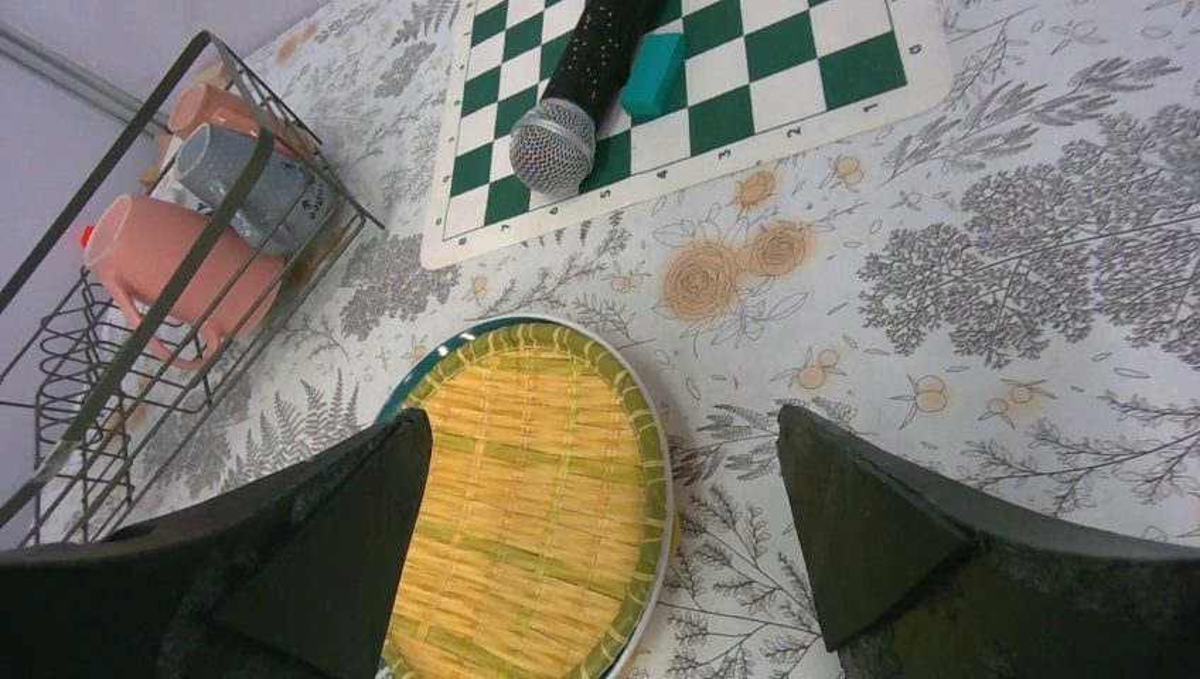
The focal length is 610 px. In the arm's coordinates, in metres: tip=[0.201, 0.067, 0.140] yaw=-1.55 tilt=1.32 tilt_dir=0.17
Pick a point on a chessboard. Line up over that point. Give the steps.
Chessboard: pixel (810, 71)
Spot straight below the gripper: (771, 500)
Gap right in the picture ~ 0.046 m
Gap up in the picture ~ 0.218 m
Picture right, in the arm's axes = (cos(yaw), sin(yaw)) = (cos(-1.55), sin(-1.55)) = (0.021, -1.000)
Picture up, in the arm's axes = (-sin(yaw), cos(yaw)) = (1.000, 0.021)
Move = gap right * picture right + gap up * picture up = 0.046 * (0.021, -1.000) + 0.218 * (1.000, 0.021) = (0.219, -0.041) m
Target = tip + move = (0.201, 0.067) + (0.219, -0.041) = (0.420, 0.026) m
Length of the move = sqrt(0.219**2 + (-0.041)**2) = 0.223 m
Lined up before the move (within 0.02 m)? 0.223 >= 0.02, so no
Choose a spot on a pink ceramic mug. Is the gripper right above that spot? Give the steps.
Pink ceramic mug: pixel (147, 229)
Spot straight below the gripper: (771, 500)
Gap right in the picture ~ -0.359 m
Gap up in the picture ~ 0.189 m
Picture right, in the arm's axes = (cos(yaw), sin(yaw)) = (cos(-1.55), sin(-1.55)) = (0.021, -1.000)
Picture up, in the arm's axes = (-sin(yaw), cos(yaw)) = (1.000, 0.021)
Move = gap right * picture right + gap up * picture up = -0.359 * (0.021, -1.000) + 0.189 * (1.000, 0.021) = (0.181, 0.363) m
Target = tip + move = (0.201, 0.067) + (0.181, 0.363) = (0.382, 0.430) m
Length of the move = sqrt(0.181**2 + 0.363**2) = 0.406 m
Lined up (within 0.02 m)? 0.406 >= 0.02, so no
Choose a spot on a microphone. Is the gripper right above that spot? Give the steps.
Microphone: pixel (552, 149)
Spot straight below the gripper: (771, 500)
Gap right in the picture ~ -0.089 m
Gap up in the picture ~ 0.194 m
Picture right, in the arm's axes = (cos(yaw), sin(yaw)) = (cos(-1.55), sin(-1.55)) = (0.021, -1.000)
Picture up, in the arm's axes = (-sin(yaw), cos(yaw)) = (1.000, 0.021)
Move = gap right * picture right + gap up * picture up = -0.089 * (0.021, -1.000) + 0.194 * (1.000, 0.021) = (0.192, 0.093) m
Target = tip + move = (0.201, 0.067) + (0.192, 0.093) = (0.393, 0.160) m
Length of the move = sqrt(0.192**2 + 0.093**2) = 0.213 m
Lined up (within 0.02 m)? 0.213 >= 0.02, so no
